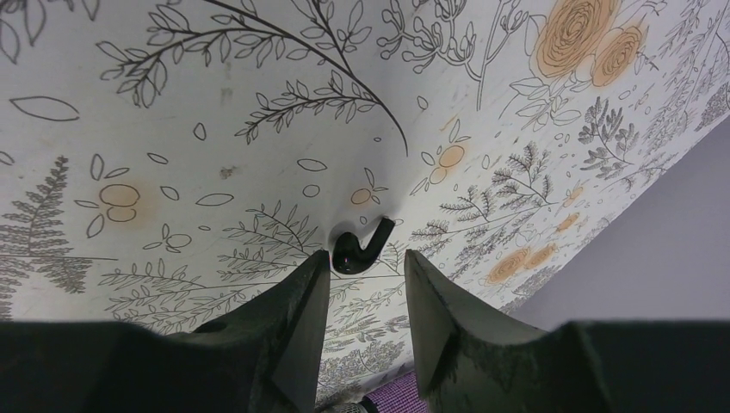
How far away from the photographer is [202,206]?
0.11 m

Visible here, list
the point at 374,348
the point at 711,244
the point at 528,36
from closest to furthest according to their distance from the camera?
the point at 528,36, the point at 374,348, the point at 711,244

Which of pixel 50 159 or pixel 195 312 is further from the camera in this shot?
pixel 195 312

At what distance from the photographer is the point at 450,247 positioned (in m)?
0.21

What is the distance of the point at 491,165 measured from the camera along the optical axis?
0.574 ft

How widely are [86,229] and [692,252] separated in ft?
1.35

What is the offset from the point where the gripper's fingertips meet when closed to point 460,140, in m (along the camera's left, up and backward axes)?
(-0.038, 0.047, -0.001)

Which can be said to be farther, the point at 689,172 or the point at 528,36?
the point at 689,172

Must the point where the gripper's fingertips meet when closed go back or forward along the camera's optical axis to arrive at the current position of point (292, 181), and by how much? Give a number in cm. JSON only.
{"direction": "back", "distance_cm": 2.6}

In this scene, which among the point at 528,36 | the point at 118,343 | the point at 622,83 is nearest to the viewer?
the point at 118,343

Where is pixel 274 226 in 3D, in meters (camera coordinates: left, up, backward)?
(0.034, -0.006, -0.134)

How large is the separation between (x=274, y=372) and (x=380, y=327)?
18.5 centimetres

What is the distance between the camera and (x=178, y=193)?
106 millimetres

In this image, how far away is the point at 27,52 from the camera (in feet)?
0.23

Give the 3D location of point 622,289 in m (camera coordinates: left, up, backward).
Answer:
(-0.238, -0.074, -0.345)

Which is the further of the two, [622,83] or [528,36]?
[622,83]

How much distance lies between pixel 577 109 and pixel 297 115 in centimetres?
14.1

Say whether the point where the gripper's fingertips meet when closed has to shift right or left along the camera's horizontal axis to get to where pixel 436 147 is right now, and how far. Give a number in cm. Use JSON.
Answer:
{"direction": "right", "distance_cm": 2.7}

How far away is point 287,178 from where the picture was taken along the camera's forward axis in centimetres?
12.1

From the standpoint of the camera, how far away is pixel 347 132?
12.0cm

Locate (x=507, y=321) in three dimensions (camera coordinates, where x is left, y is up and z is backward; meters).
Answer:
(-0.029, -0.023, -0.076)

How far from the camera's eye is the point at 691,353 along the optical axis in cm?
3.1

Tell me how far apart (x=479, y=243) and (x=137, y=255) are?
18.0 centimetres

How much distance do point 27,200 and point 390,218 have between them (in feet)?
0.39

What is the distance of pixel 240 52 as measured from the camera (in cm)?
8.8

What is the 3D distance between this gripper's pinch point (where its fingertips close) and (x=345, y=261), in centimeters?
0.9

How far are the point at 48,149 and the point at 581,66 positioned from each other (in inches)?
7.22
